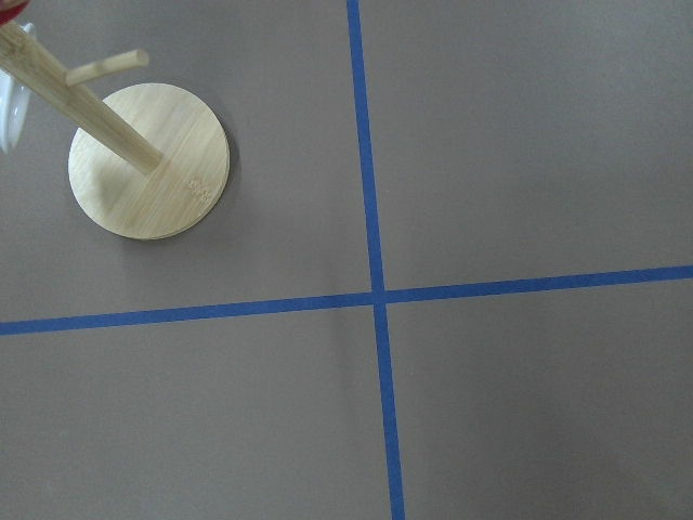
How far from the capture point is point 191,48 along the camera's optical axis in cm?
42.2

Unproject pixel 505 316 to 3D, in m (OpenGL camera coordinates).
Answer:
(0.122, -0.042, -0.390)

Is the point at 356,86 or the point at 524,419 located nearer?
the point at 524,419

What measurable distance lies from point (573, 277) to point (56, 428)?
0.416 meters

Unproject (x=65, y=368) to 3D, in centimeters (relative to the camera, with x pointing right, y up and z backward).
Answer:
(-22.0, -8.3, -39.2)

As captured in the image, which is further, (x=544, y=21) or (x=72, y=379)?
(x=544, y=21)

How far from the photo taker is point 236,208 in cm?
40.4

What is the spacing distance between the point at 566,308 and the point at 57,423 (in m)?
0.403

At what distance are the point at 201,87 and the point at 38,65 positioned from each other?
18.1 cm

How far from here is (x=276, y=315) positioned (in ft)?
1.291

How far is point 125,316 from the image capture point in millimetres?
396

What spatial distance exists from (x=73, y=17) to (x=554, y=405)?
1.661 feet

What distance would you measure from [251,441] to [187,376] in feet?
0.230

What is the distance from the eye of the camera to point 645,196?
39.8cm

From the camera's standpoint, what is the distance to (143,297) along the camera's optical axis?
0.398m

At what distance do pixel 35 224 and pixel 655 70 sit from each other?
520 millimetres

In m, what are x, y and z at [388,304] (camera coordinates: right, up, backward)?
(0.032, -0.033, -0.393)

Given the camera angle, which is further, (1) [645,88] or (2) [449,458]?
(1) [645,88]

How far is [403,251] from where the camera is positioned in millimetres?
397

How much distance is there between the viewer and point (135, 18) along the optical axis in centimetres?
42.7

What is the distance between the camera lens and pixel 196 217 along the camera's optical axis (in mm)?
391
